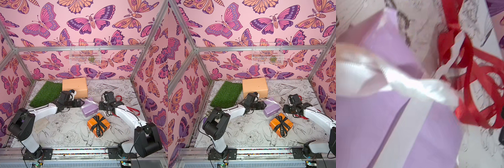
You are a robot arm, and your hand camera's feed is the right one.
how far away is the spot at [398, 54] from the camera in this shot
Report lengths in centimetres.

18 cm

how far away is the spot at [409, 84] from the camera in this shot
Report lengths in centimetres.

15 cm

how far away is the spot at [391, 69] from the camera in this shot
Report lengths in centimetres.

14 cm

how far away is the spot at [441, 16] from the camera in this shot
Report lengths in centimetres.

41 cm

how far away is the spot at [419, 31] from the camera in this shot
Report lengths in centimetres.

35 cm

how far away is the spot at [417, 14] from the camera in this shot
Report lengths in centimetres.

35 cm

